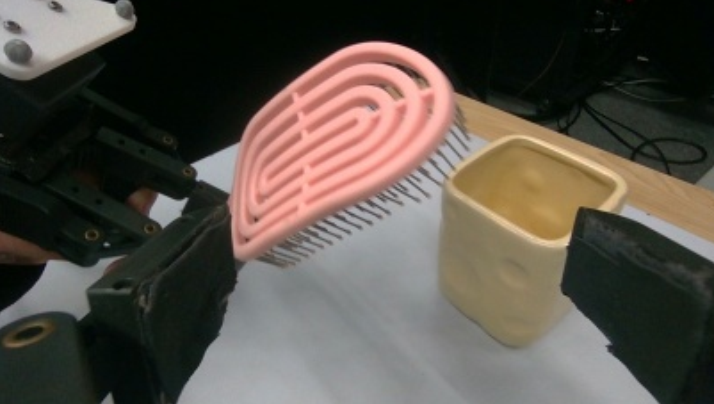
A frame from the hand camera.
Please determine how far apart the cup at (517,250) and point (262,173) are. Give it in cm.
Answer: 13.3
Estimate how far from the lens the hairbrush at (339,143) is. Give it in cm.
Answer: 14.6
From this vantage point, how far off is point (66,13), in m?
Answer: 0.147
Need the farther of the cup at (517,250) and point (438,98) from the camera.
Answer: cup at (517,250)
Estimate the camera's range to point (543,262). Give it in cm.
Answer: 19.6
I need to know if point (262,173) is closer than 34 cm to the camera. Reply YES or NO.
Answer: YES
